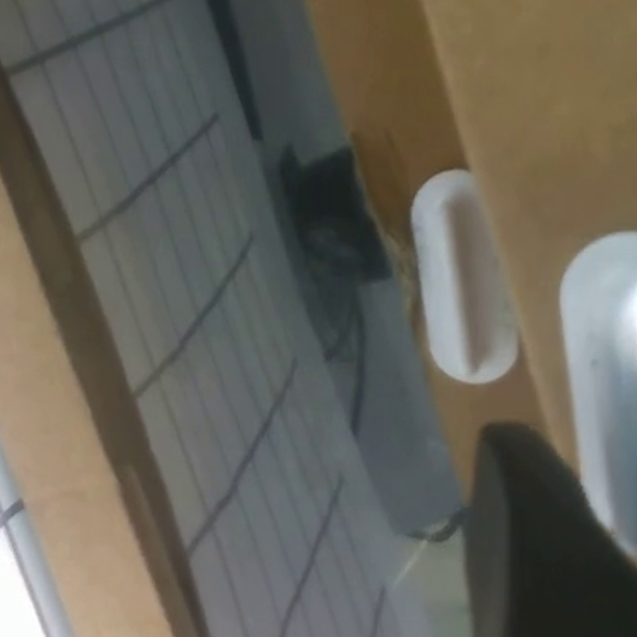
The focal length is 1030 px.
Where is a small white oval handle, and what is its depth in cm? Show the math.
Position in the image: (465, 298)
Opposite edges: (433, 178), (484, 383)
Span in the image = √((484 - 433)² + (383 - 178)²) = 211 px
Real span ≈ 4.0 cm
Distance = focal length · real span / span in the image = 1030 · 4.0 / 211 = 19.5 cm
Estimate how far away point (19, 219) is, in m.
0.233
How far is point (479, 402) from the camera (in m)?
0.197
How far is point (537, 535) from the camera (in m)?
0.088
